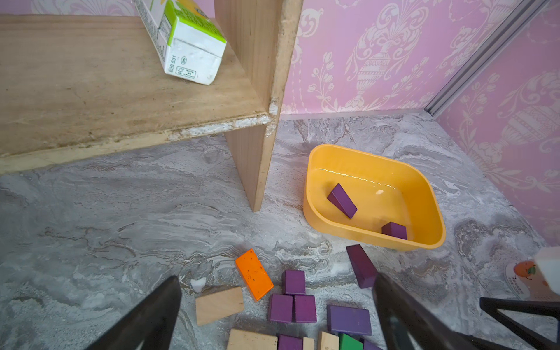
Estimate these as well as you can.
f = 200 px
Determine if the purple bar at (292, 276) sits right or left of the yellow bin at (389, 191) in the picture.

Left.

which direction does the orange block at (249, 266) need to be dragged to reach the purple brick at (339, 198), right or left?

Right.

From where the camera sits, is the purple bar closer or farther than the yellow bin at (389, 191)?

Closer.

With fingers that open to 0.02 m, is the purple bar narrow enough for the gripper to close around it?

Nope.

